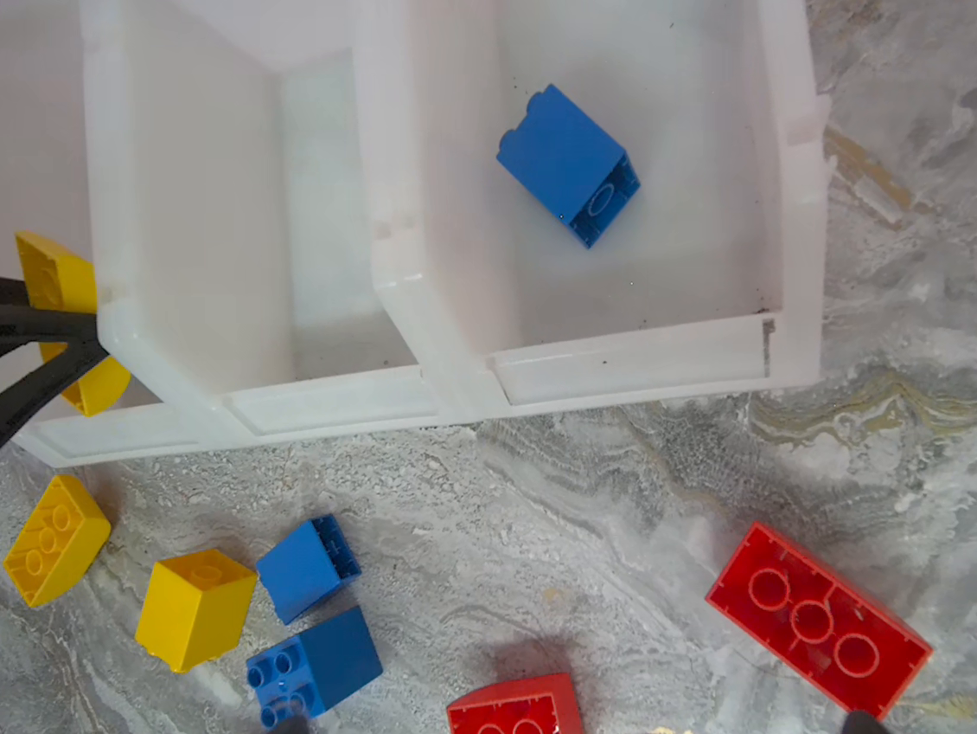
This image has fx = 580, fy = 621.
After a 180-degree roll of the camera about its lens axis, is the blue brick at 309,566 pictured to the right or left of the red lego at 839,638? right
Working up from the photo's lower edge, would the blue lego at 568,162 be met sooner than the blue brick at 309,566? no
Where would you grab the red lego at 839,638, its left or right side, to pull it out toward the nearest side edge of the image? right
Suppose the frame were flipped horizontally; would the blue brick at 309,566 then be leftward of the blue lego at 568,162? no
